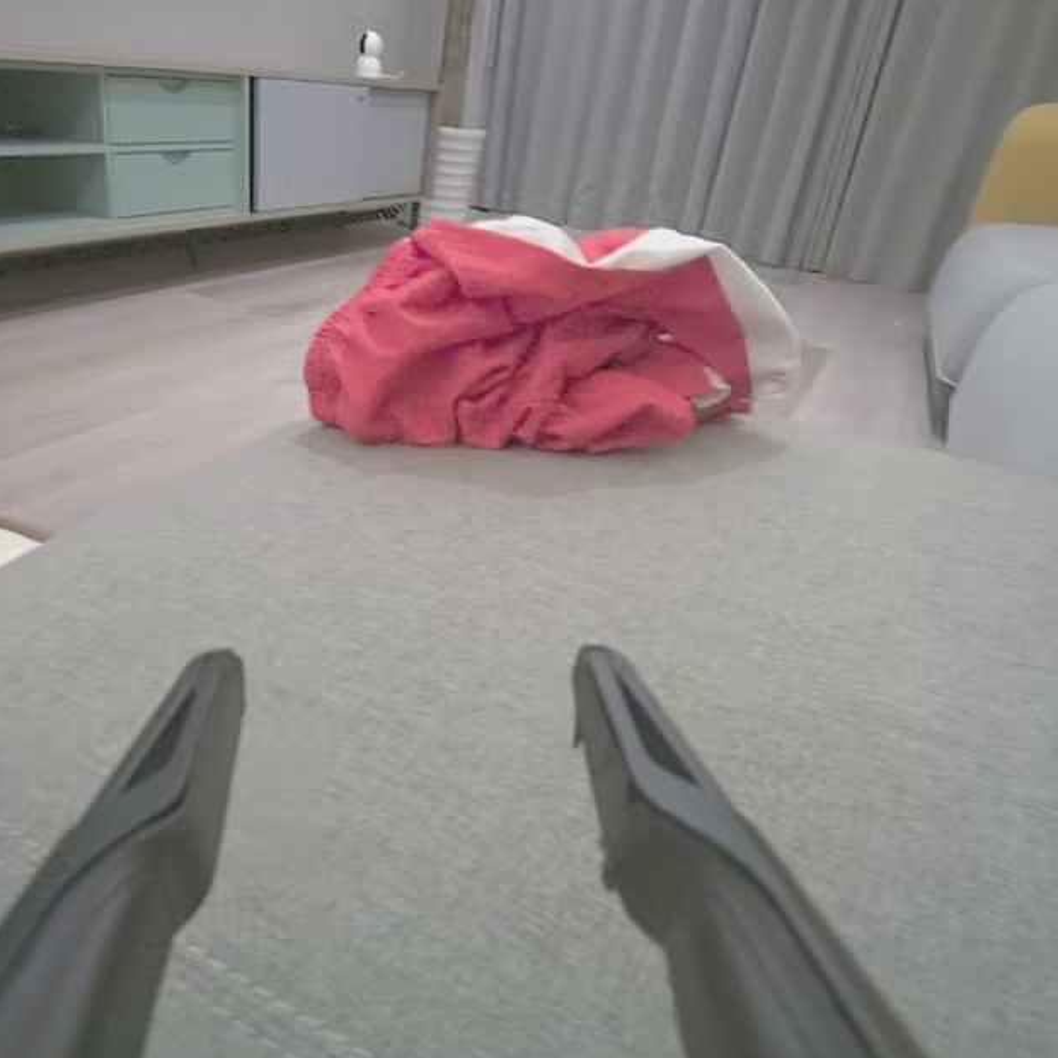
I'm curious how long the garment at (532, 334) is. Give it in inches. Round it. approx. 8 in
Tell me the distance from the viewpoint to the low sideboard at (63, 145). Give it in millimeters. approx. 1762 mm
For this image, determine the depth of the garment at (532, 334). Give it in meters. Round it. approx. 0.40 m
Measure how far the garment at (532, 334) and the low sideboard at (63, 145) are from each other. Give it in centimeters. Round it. approx. 180 cm
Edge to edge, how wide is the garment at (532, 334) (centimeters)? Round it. approx. 9 cm
